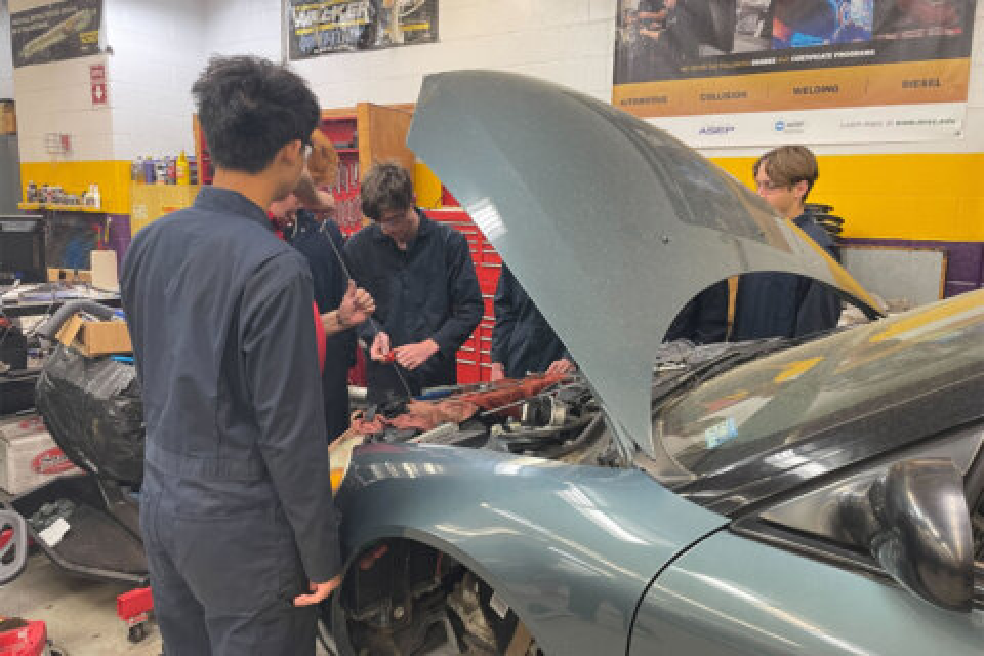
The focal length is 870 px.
Input: What is the length of the open car hood at its widest or tallest, whichever is longer, in m? A rough figure will do.
Output: 1.2
Input: What's the length of the vector from the cardboard box @ (95, 337) to the person in black hoodie @ (786, 288), in m? A rough figure will do.
Output: 2.5
Input: Give your best guess for how wide the person wearing navy coveralls @ (411, 290) is. Give it in m. A rough figure will do.
Output: 0.4
Input: Could you tell me how far apart the open car hood @ (601, 220) and the person wearing navy coveralls @ (411, 290) really are, in m? A rough figure will do.
Output: 1.6
Input: What distance separates the person wearing navy coveralls @ (411, 290) from the camera, in m? A rough figure will do.
Output: 3.5
